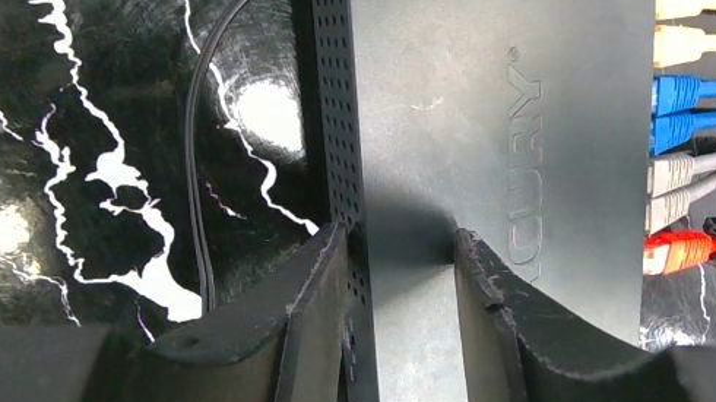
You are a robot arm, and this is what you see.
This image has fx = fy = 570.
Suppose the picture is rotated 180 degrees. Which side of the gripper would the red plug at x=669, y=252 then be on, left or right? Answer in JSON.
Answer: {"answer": "left"}
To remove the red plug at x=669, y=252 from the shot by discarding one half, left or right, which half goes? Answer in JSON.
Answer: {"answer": "right"}
